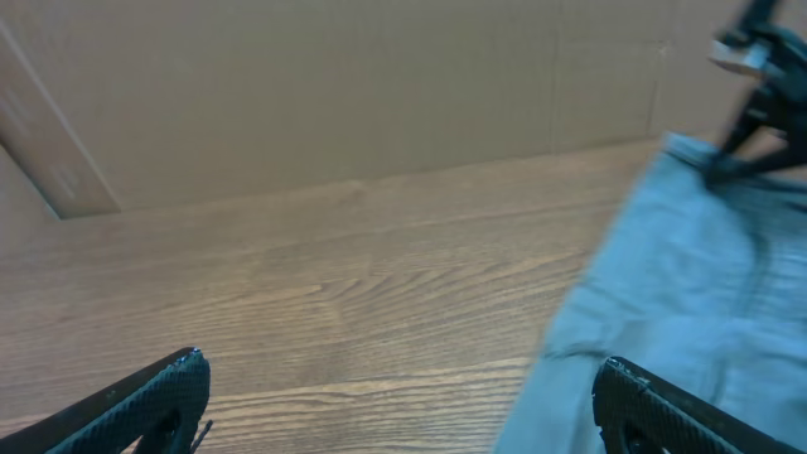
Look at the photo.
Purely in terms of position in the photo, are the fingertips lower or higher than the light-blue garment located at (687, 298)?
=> The fingertips are lower in the photo.
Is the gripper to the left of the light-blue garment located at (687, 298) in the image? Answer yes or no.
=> Yes.
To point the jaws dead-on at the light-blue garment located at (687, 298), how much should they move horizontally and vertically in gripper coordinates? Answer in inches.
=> Move 8.5 inches right and 4.4 inches down.
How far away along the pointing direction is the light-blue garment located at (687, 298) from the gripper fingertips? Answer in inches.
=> Looks like 7.2 inches.
